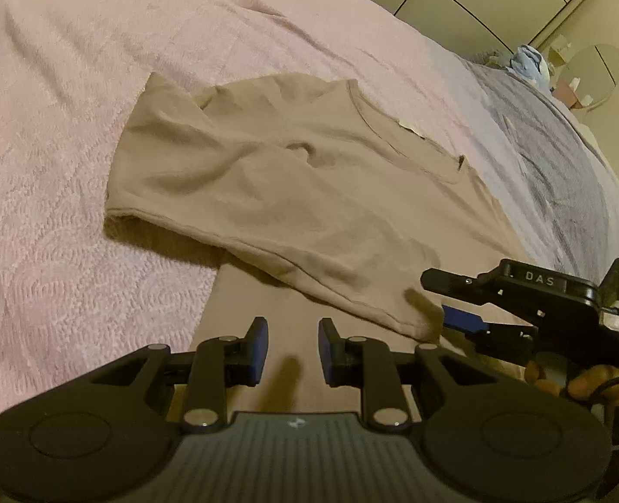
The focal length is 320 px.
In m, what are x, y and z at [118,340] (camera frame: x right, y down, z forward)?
(-0.092, 0.043, 0.135)

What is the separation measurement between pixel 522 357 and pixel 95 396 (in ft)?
0.95

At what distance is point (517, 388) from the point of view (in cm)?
6.4

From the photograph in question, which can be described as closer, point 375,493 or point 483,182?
point 375,493

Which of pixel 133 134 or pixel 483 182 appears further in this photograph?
pixel 483 182

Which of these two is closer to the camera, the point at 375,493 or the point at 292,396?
the point at 375,493

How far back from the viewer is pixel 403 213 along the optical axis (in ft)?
0.97

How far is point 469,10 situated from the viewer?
1.27m

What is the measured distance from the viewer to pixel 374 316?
21.8cm

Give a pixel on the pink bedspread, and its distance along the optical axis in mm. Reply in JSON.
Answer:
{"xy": [43, 186], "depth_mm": 146}

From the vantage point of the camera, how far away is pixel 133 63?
9.10 inches

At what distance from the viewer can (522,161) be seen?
632mm

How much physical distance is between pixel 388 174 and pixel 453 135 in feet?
0.84

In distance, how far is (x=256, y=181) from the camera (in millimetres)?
210

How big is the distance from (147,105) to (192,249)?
0.11 m

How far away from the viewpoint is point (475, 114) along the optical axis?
24.29 inches

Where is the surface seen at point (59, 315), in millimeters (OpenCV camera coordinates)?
(-122, 31, 123)

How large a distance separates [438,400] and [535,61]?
1.80 m
